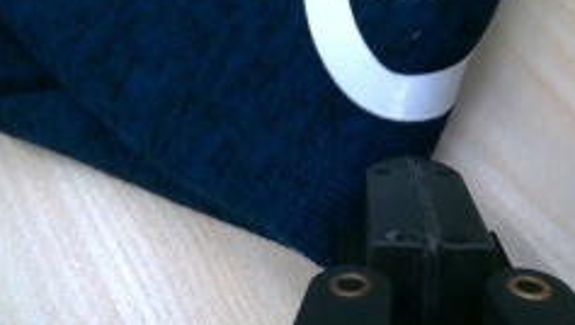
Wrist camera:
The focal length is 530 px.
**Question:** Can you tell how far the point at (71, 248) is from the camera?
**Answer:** 139 mm

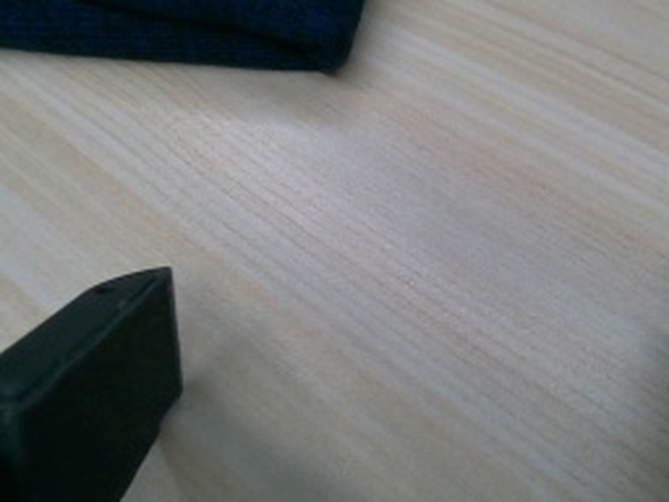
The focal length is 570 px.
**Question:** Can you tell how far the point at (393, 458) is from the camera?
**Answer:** 97 mm

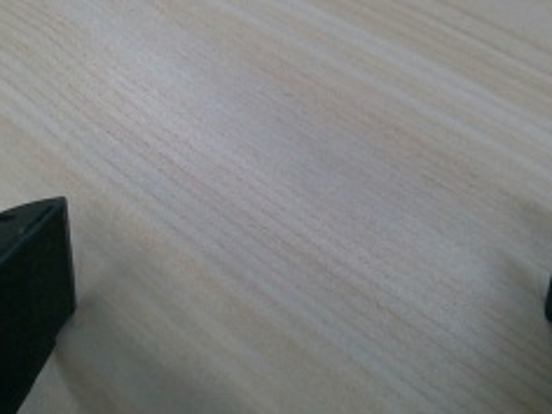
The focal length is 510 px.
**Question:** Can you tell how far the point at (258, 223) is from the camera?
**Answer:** 111 mm

